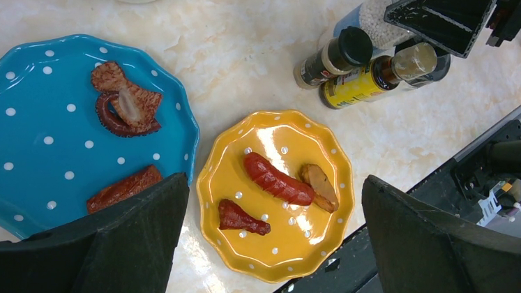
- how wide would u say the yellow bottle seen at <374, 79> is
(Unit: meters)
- I'd estimate 0.034 m.
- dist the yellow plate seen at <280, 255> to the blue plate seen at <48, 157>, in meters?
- Close to 0.259 m.
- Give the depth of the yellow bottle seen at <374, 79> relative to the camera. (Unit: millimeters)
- The depth is 306 mm.
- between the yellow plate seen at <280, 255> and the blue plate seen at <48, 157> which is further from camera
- The yellow plate lies farther out.
